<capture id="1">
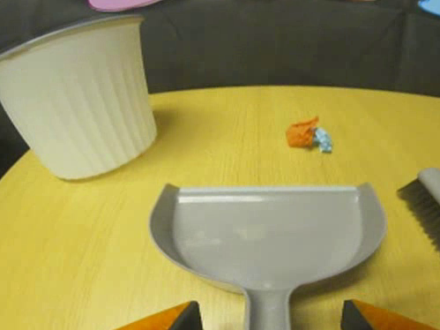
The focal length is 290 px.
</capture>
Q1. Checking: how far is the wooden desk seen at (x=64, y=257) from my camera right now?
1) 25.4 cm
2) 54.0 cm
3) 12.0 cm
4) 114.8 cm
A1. 1)

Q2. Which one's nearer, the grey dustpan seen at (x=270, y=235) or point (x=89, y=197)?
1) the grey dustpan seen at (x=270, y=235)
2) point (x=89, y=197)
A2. 1)

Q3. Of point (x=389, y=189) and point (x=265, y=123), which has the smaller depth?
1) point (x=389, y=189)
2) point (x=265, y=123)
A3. 1)

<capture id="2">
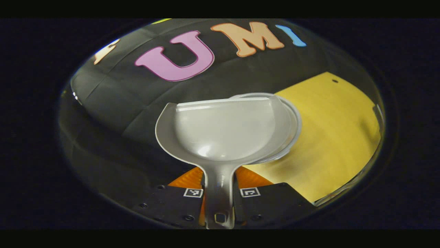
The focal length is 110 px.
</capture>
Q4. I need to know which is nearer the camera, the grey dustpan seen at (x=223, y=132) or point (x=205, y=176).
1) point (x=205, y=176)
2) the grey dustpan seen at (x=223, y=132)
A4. 1)

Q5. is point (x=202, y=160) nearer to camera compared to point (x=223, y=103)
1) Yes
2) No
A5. 1)

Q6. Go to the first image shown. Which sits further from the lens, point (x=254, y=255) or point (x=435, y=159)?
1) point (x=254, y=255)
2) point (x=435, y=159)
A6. 2)

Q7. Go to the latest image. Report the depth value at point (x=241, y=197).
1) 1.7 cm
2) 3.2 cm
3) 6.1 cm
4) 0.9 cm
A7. 3)

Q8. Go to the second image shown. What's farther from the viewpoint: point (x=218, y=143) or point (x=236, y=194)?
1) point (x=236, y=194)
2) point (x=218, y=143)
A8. 2)

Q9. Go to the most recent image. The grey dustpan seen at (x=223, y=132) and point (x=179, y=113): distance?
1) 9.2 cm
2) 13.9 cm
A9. 1)

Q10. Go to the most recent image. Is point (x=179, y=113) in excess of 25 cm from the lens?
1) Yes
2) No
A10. 2)

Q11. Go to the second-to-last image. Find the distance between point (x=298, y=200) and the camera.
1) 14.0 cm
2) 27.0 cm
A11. 2)

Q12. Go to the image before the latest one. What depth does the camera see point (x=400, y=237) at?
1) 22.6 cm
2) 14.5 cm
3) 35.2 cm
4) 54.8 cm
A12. 1)

